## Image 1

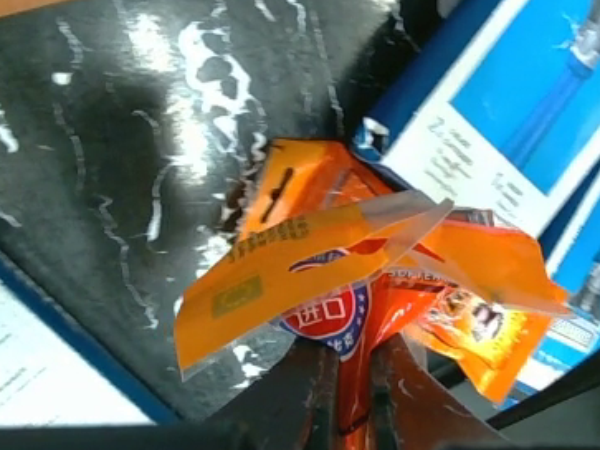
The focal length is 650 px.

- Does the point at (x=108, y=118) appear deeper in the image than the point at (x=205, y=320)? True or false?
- True.
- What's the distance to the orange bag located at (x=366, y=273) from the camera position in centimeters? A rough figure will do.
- 11 cm.
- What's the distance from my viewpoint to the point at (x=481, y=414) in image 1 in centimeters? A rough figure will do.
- 8 cm.
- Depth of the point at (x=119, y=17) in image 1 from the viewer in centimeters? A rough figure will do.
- 27 cm.
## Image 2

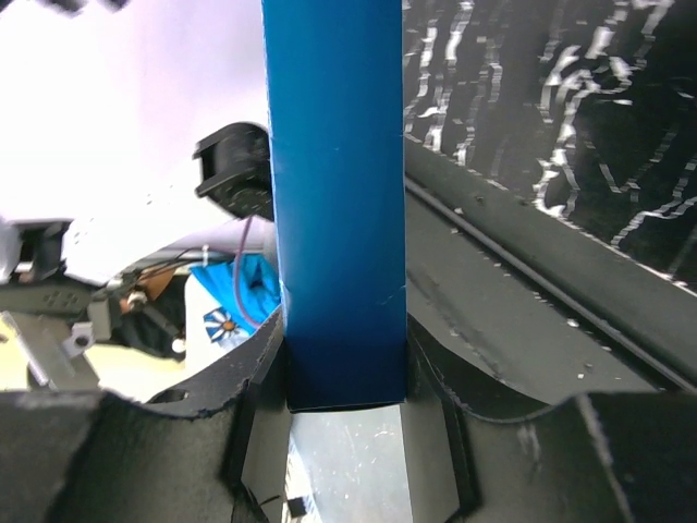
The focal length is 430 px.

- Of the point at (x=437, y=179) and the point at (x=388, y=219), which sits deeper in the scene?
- The point at (x=437, y=179).
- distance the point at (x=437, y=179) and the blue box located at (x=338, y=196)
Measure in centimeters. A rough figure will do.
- 25 cm.
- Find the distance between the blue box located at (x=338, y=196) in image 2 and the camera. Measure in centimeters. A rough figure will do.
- 10 cm.
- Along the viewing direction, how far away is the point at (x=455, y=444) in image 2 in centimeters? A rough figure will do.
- 6 cm.
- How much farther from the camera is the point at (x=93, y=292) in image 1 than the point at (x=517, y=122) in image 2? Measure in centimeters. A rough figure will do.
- 4 cm.
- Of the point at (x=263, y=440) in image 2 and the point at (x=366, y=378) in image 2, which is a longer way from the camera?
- The point at (x=366, y=378) in image 2.
